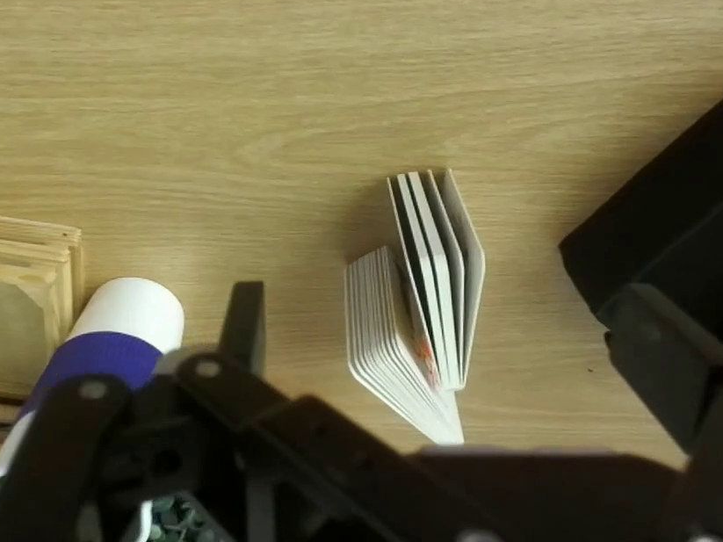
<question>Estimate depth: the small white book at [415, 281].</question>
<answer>0.342 m.</answer>
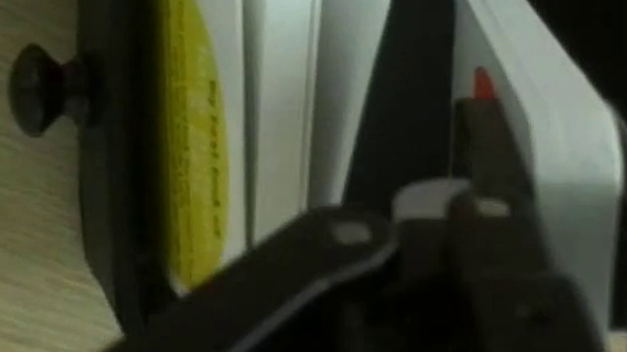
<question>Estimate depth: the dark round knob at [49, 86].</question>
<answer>0.245 m.</answer>
